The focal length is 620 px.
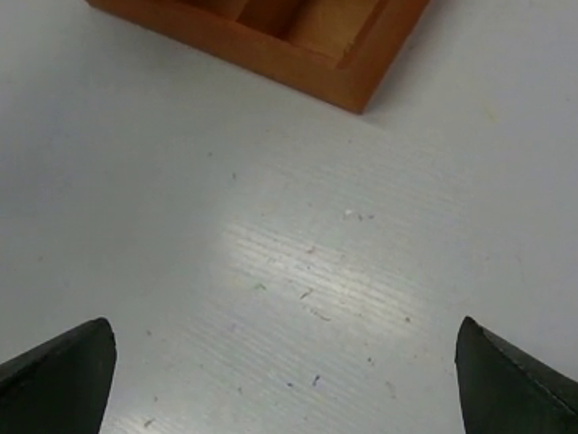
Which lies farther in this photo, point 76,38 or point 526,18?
point 76,38

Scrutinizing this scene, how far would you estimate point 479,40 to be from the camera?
1.315 ft

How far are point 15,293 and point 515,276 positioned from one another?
1.105 feet

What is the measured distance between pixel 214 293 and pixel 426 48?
0.689 feet

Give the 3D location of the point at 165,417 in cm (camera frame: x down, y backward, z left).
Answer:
(12.3, -37.5, 7.6)

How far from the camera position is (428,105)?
395 mm

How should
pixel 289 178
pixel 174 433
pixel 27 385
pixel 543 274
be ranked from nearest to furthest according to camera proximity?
pixel 27 385 → pixel 543 274 → pixel 174 433 → pixel 289 178

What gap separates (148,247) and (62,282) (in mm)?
68

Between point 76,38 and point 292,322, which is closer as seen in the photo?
point 292,322

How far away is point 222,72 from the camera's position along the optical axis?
1.491 feet

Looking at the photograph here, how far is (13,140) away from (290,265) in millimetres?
258

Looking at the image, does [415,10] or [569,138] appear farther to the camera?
[415,10]

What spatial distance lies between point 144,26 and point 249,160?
5.99 inches

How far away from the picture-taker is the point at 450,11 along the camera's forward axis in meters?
0.414

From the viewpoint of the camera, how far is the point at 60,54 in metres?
0.511

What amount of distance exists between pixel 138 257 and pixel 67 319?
6.5cm

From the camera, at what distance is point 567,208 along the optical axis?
0.346m

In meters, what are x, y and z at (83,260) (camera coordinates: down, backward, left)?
(0.031, -0.434, 0.143)

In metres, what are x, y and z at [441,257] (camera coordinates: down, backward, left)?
(0.024, -0.358, -0.088)

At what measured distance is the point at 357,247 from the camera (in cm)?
37.6

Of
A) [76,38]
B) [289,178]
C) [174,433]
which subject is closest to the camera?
[174,433]

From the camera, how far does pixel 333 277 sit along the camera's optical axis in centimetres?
37.4

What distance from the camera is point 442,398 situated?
33.0 cm
